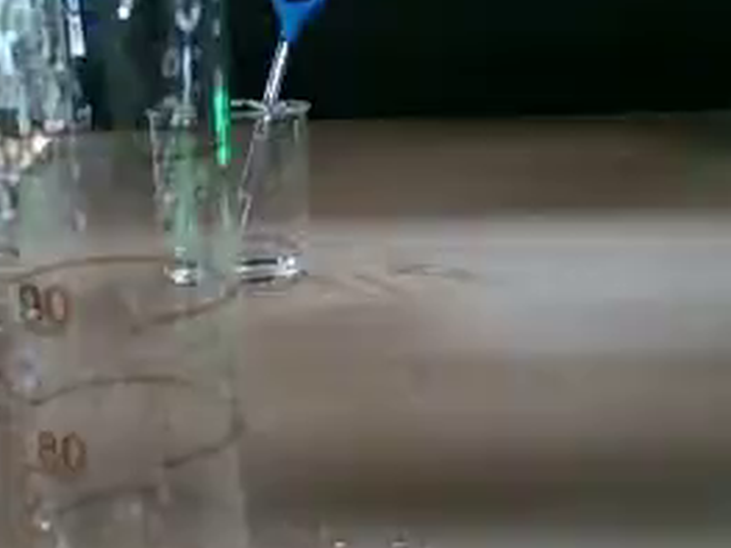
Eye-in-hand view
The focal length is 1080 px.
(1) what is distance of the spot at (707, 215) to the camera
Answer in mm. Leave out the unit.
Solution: 982
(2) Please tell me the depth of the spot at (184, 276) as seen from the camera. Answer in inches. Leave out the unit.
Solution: 4.4
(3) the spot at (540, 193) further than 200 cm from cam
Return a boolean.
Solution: False
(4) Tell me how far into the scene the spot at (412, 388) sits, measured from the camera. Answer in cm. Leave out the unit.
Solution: 56.5
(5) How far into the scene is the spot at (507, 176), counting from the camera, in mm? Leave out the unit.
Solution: 1203
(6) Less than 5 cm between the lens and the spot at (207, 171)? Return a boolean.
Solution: False
